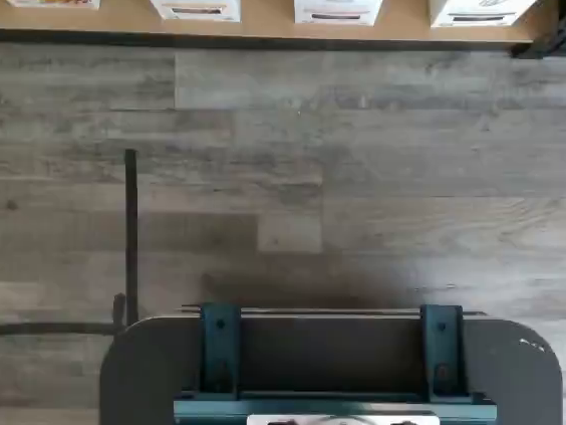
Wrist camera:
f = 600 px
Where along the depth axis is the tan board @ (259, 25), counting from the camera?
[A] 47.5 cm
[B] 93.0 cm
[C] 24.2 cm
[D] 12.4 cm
[B]
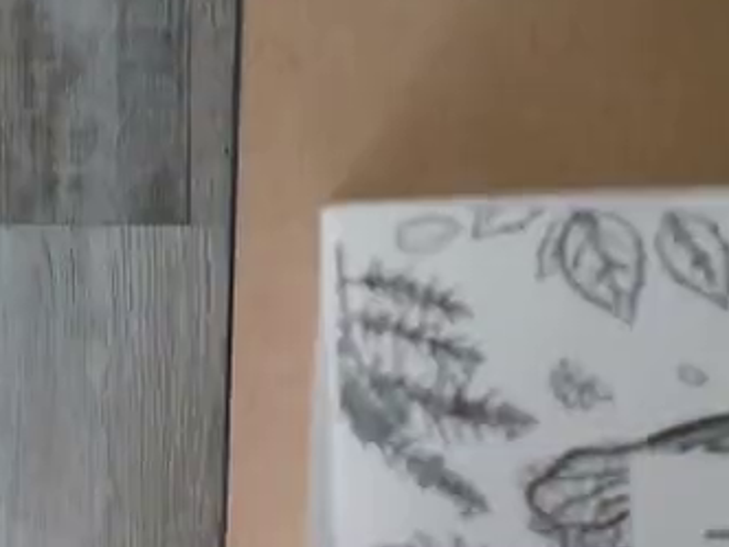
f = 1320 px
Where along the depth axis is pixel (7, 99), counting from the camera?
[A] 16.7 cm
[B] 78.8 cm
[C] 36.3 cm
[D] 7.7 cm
[C]
